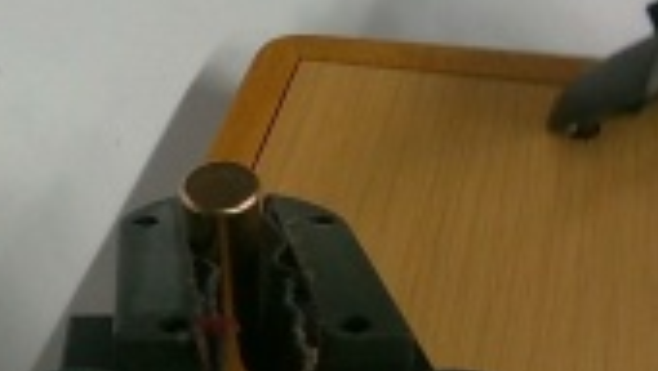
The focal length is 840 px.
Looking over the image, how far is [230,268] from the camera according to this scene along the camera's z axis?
83 mm

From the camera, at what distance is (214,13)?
18.6cm

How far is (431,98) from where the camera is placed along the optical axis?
0.506ft

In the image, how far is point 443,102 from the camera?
6.05 inches

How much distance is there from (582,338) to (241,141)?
6.0cm

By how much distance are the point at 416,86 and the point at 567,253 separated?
0.150 feet

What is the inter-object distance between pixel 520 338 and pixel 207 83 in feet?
0.291

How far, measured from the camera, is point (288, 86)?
0.156 metres

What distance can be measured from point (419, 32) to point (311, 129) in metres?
0.099

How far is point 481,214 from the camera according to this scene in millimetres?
131

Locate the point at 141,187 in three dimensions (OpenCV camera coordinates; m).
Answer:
(-0.034, 0.000, 0.150)

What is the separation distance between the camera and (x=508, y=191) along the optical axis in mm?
135

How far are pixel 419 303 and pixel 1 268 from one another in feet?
0.206

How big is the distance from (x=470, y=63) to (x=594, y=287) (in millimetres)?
55

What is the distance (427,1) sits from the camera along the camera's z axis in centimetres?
24.8

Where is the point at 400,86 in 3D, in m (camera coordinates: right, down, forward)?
(0.012, -0.017, 0.157)

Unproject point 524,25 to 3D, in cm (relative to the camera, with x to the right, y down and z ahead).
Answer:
(5.7, -4.8, 27.9)

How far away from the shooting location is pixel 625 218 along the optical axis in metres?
0.129
